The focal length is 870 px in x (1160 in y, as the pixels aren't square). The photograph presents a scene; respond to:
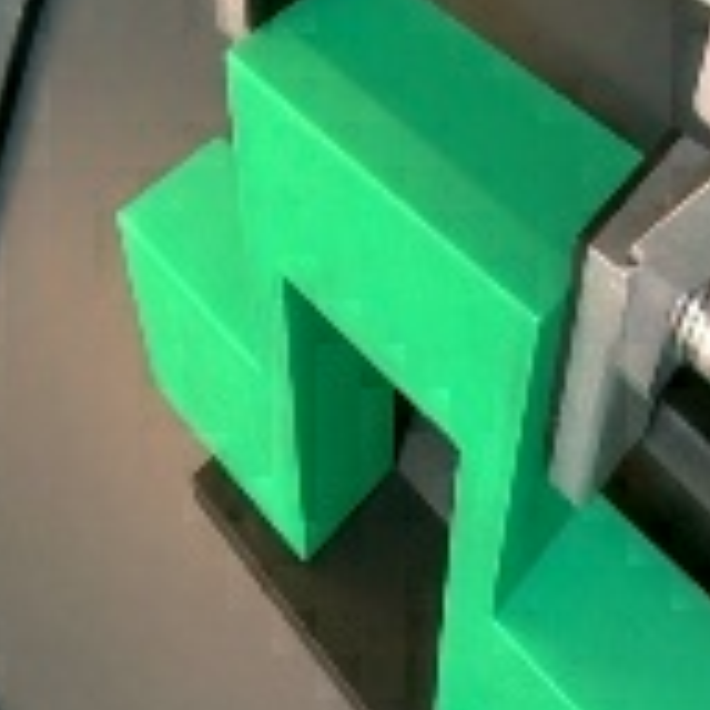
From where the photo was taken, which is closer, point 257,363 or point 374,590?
point 257,363

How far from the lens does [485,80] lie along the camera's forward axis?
139 mm

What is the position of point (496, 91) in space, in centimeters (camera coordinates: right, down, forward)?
(2.2, -3.0, 13.8)

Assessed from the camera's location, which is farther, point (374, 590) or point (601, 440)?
point (374, 590)

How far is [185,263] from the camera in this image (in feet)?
0.65

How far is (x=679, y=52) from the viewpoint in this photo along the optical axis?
0.19 m

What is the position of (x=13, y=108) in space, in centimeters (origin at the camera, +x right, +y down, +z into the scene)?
(-12.1, -6.5, 31.9)

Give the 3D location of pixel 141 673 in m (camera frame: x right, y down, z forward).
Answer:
(-0.072, 0.081, 0.287)

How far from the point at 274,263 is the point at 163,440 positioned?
134 mm

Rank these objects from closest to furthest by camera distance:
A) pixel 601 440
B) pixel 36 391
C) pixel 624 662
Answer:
pixel 601 440 < pixel 624 662 < pixel 36 391

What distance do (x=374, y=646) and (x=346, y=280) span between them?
0.08 meters

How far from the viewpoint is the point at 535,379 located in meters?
0.12

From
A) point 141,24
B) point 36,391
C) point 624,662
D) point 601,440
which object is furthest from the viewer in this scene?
point 36,391

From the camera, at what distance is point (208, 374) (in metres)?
0.20

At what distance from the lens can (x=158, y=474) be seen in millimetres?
281

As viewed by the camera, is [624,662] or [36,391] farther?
[36,391]

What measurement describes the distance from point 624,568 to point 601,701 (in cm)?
2.2

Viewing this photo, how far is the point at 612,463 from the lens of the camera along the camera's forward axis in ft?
0.42

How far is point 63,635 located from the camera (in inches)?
12.17

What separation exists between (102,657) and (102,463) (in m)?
0.05

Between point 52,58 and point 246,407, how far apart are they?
16.1cm

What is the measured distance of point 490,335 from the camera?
12.0 centimetres

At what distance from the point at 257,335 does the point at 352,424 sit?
0.106 ft
